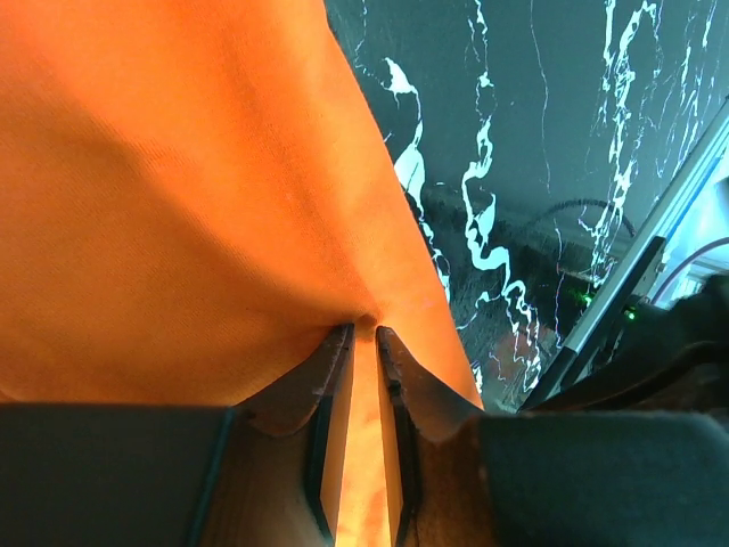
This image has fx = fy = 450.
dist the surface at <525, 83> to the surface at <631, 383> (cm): 12
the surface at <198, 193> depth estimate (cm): 9
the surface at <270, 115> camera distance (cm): 10
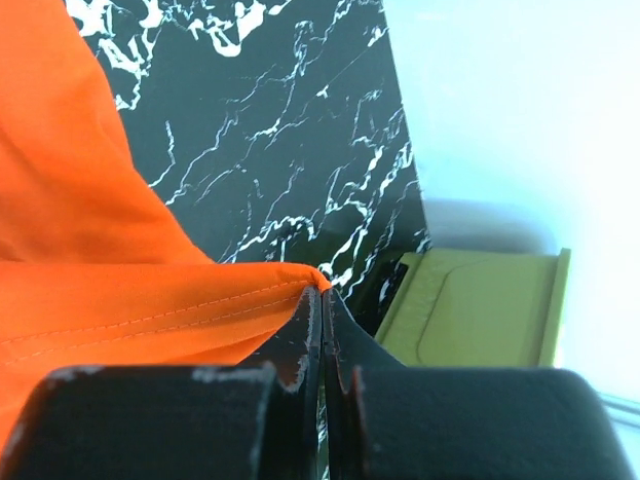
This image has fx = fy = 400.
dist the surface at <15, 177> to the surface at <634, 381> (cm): 71
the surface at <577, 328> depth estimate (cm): 53
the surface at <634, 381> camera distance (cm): 54
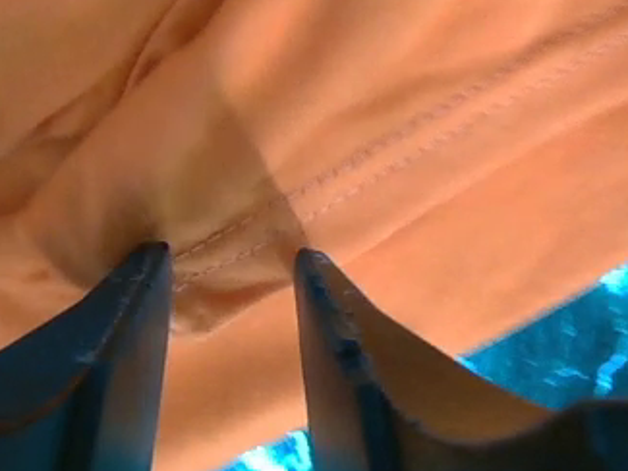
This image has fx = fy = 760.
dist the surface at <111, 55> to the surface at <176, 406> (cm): 9
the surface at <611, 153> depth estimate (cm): 18
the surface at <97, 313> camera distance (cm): 10
